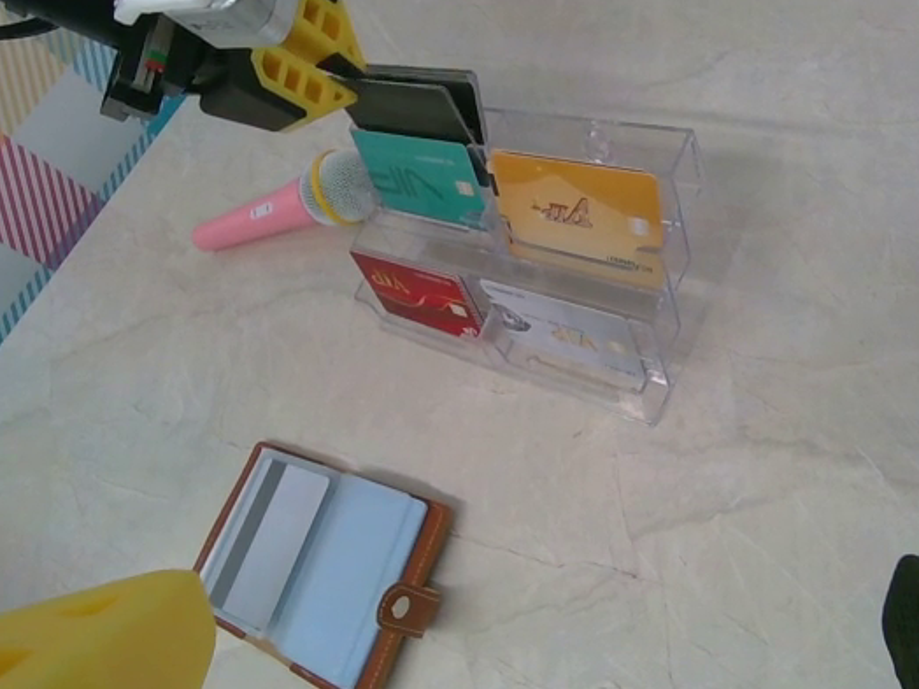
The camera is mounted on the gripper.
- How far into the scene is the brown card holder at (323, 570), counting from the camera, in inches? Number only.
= 14.4
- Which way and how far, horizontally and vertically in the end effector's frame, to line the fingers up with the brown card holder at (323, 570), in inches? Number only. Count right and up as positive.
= -4.7, -7.8
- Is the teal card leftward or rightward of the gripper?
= left
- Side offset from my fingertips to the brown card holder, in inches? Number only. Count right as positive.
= -4.7
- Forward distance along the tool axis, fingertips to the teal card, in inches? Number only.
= 12.3
